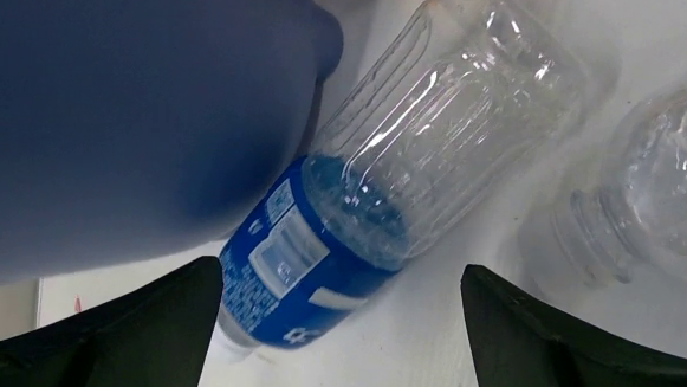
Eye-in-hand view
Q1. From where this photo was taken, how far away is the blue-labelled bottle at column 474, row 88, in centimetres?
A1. 19.5 centimetres

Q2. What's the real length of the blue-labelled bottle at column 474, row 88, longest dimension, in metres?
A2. 0.172 metres

